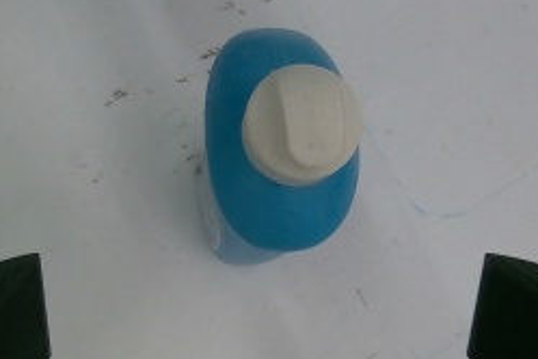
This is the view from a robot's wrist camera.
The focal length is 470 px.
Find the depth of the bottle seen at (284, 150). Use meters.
The bottle seen at (284, 150) sits about 0.124 m away.

